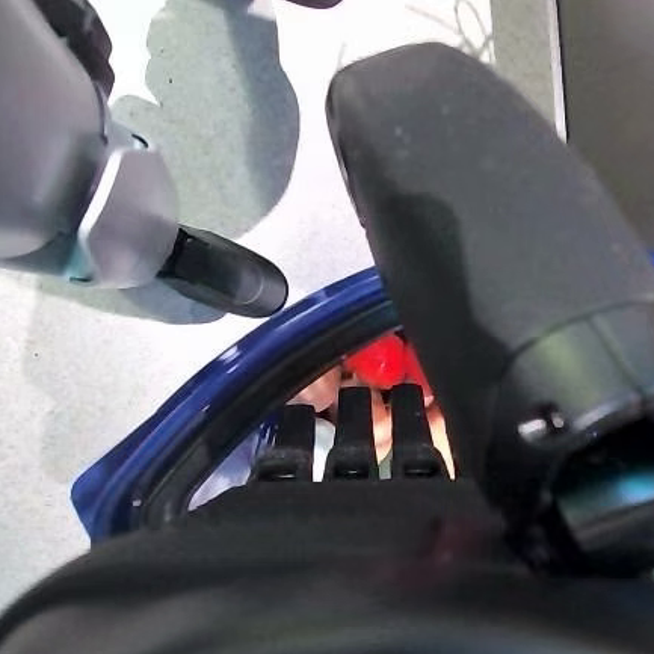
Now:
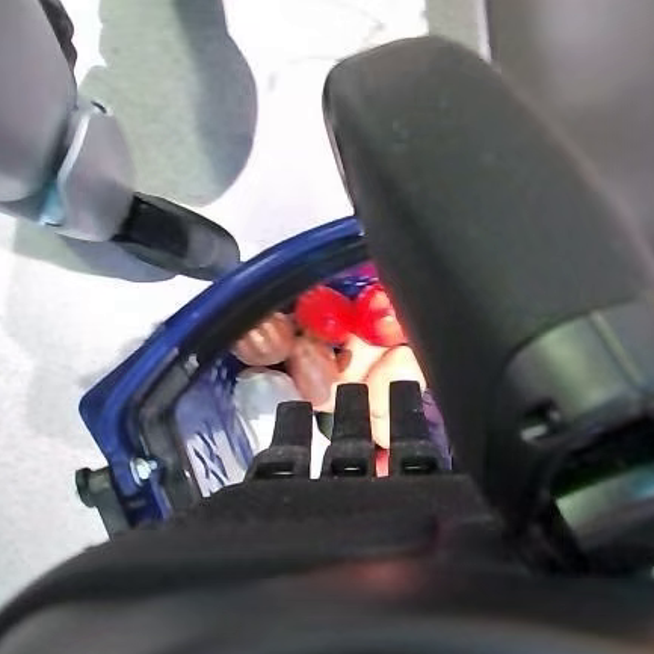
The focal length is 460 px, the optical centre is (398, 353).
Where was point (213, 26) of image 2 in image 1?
[268, 55]
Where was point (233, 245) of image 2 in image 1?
[282, 282]
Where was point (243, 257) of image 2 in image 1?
[290, 298]
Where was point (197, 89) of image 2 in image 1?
[250, 120]
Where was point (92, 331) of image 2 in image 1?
[131, 371]
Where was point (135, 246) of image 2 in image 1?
[179, 283]
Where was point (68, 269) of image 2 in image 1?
[110, 305]
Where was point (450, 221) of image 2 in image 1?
on the gripper
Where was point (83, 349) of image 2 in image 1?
[121, 390]
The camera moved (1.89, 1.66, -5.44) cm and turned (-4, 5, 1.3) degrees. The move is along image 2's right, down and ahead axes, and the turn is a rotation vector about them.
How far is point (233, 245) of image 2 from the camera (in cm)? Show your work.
Same point in image 1: (282, 282)
Lens distortion: small
Without the rotation = (282, 282) rotated by (4, -5, -1.3) degrees = (234, 250)
Disparity in y = 250 - 245 = 5 px, too small to triangulate
Estimated depth ≈ 51.2 cm
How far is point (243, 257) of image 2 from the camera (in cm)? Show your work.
Same point in image 1: (290, 298)
Lens distortion: small
Without the rotation = (290, 298) rotated by (4, -5, -1.3) degrees = (244, 266)
Disparity in y = 266 - 257 = 9 px, too small to triangulate
Estimated depth ≈ 53.0 cm
